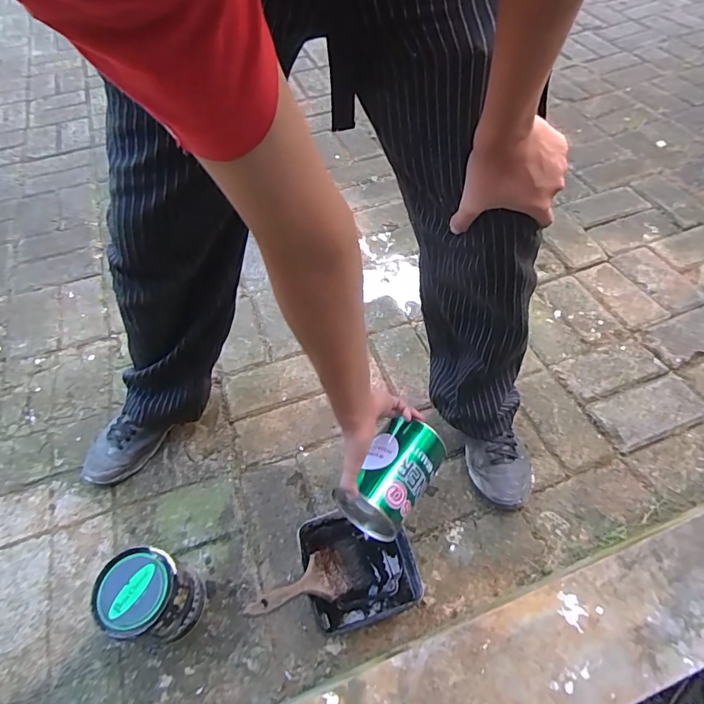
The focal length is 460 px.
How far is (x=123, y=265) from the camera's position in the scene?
0.56m

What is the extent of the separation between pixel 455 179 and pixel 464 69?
0.311 ft

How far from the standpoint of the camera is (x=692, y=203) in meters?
1.20

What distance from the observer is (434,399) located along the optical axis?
812 mm

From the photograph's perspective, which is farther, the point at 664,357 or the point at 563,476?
the point at 664,357

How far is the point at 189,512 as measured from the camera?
0.79 meters

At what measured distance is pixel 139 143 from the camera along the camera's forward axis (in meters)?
0.46

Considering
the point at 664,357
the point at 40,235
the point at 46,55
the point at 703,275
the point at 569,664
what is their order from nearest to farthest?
the point at 569,664
the point at 664,357
the point at 703,275
the point at 40,235
the point at 46,55

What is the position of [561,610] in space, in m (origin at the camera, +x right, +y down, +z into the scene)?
(0.242, 0.299, 0.533)

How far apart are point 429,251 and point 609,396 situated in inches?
20.68

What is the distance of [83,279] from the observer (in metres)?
1.16

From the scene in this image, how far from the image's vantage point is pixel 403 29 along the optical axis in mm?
407

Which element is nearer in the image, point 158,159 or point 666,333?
point 158,159

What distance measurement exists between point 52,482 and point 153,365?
1.060 ft

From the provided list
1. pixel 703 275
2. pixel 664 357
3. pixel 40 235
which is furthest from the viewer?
pixel 40 235

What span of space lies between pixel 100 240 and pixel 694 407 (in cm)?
142.1

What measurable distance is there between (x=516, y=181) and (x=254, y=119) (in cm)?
29.3

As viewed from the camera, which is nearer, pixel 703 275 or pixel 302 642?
pixel 302 642

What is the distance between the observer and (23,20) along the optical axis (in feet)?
6.89

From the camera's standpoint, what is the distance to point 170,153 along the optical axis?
46.2 cm

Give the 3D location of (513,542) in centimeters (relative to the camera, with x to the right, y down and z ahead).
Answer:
(25.7, 30.2, 73.3)

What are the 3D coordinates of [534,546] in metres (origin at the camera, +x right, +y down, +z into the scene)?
(0.287, 0.307, 0.726)

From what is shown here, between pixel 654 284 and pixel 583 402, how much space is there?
0.40 metres
